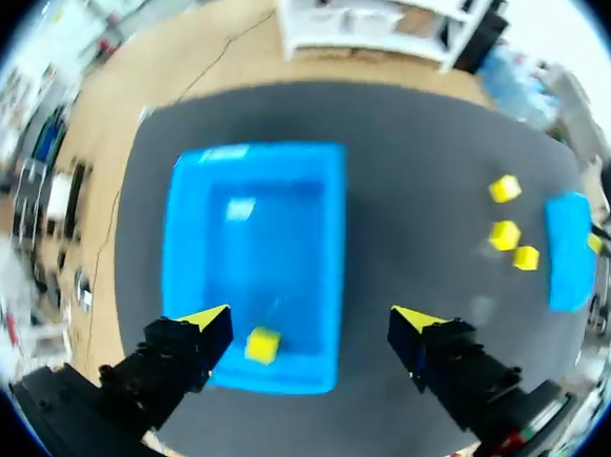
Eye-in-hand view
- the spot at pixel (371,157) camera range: 26.3 cm.
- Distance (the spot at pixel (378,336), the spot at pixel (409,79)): 151.2 cm.
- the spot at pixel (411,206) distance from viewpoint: 25.3 cm.
